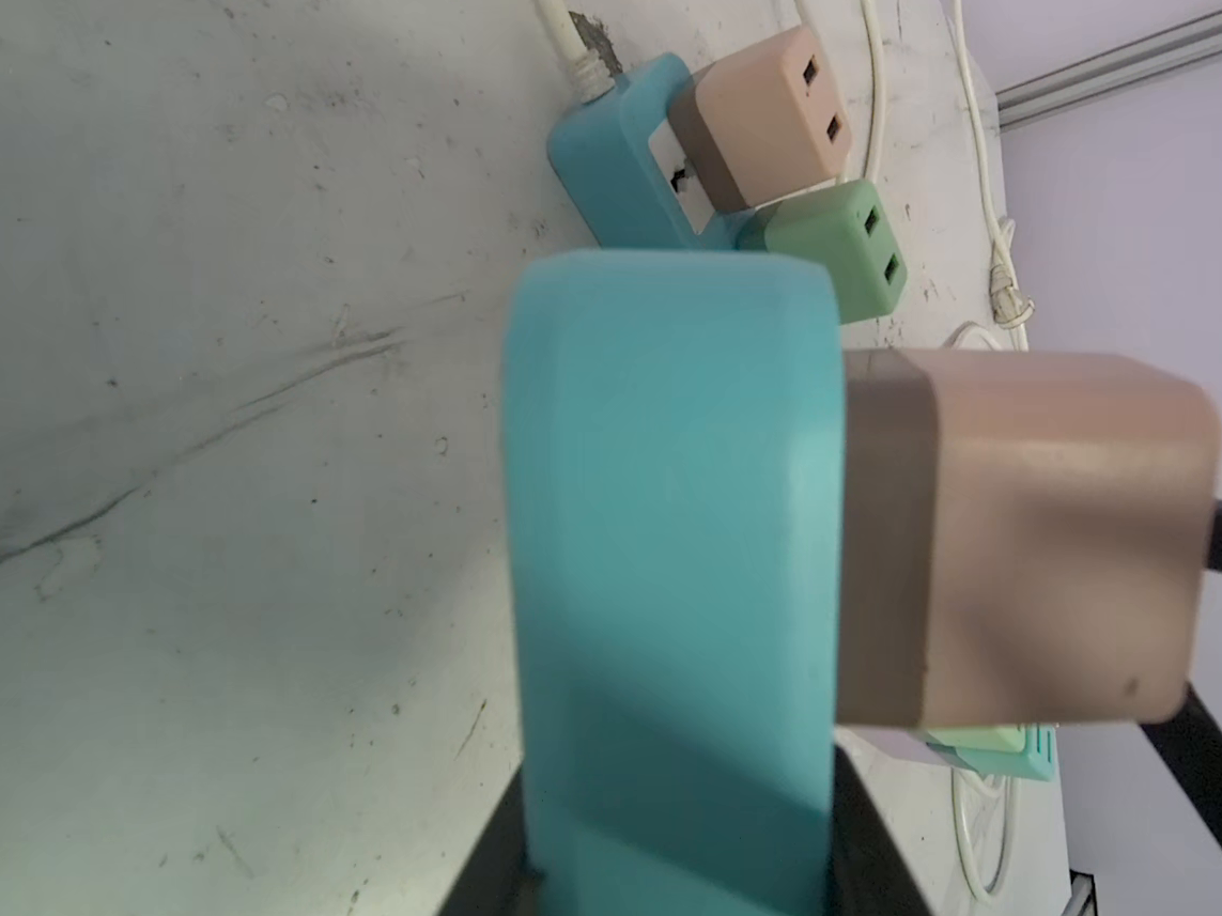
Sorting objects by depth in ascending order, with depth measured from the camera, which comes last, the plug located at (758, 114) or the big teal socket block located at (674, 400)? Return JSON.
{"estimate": "the plug"}
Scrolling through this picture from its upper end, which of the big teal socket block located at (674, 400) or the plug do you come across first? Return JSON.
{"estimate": "the plug"}
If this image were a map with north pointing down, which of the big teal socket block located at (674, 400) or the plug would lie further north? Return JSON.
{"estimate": "the big teal socket block"}
